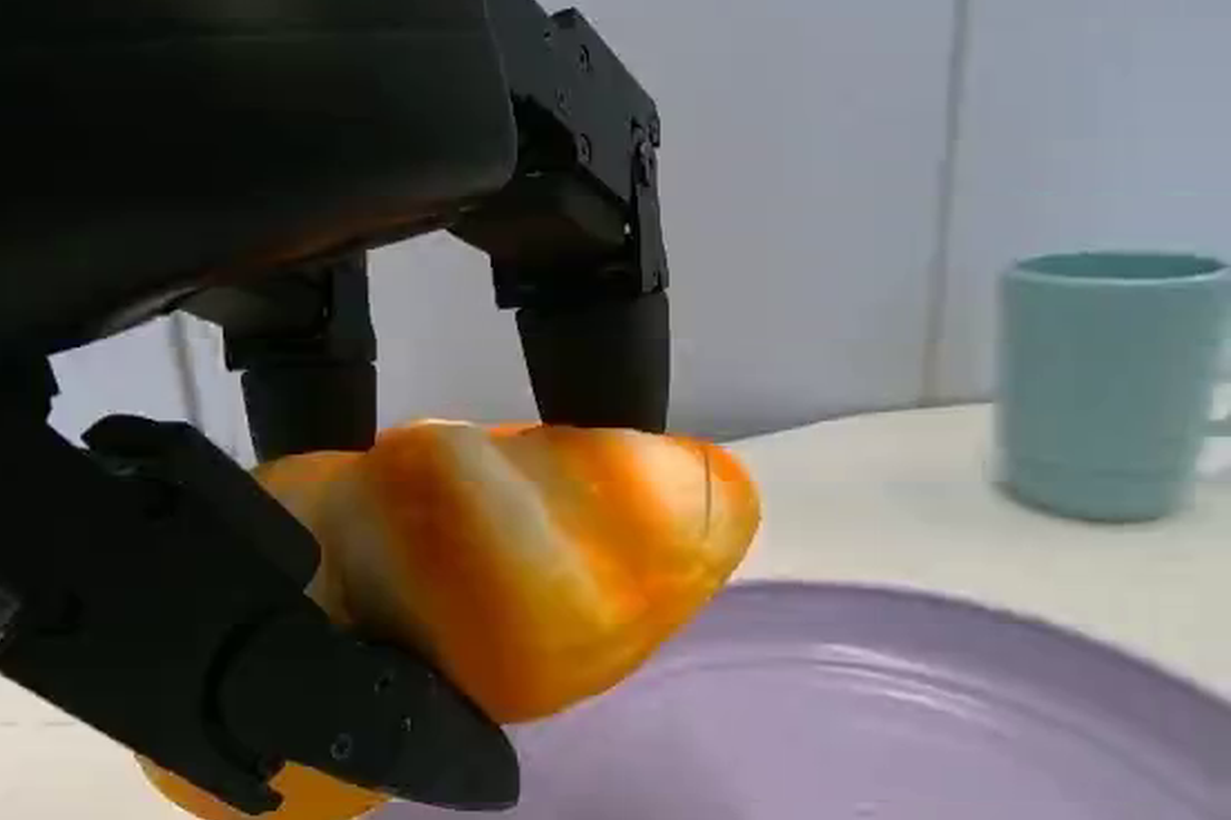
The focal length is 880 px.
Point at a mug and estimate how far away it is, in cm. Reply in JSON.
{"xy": [1109, 384], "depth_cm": 32.2}
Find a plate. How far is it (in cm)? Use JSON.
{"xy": [875, 789], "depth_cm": 20.8}
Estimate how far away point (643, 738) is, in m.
0.231
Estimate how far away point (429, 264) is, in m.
0.442
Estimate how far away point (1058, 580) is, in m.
0.305
